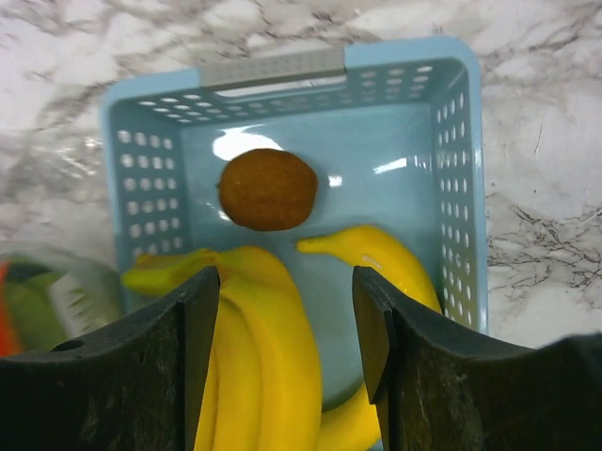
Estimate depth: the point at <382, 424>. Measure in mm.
Roughly 100 mm.
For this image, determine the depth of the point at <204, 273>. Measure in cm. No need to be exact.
Roughly 13 cm.
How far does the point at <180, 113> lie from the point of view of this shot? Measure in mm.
Roughly 250 mm.
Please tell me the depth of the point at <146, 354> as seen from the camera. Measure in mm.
Roughly 76 mm.
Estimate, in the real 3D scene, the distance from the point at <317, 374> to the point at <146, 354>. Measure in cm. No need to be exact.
Roughly 15 cm.
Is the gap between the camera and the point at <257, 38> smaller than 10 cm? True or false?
False.
